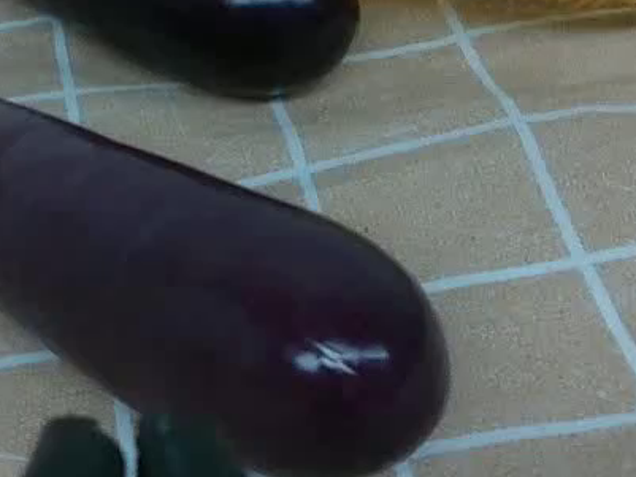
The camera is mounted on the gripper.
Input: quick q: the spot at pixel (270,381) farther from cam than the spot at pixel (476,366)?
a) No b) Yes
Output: a
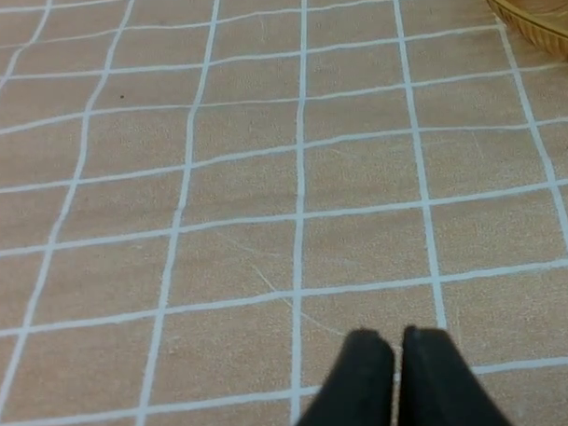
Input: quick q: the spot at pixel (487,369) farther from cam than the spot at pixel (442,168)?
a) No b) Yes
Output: a
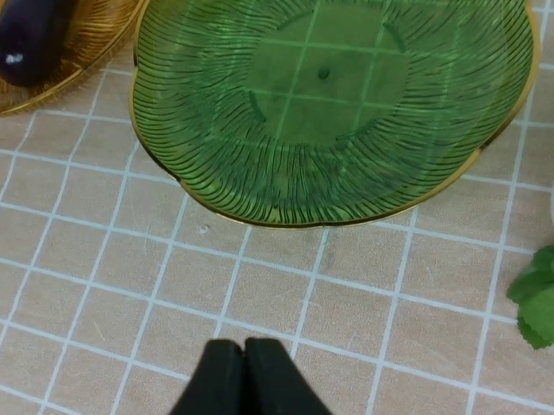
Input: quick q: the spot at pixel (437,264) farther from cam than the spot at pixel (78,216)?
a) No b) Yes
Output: a
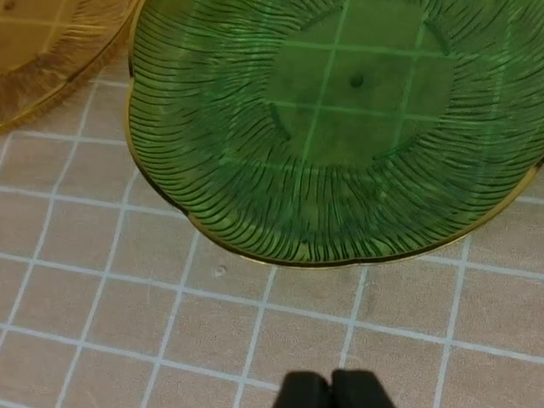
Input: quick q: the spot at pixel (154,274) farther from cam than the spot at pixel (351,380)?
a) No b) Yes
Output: b
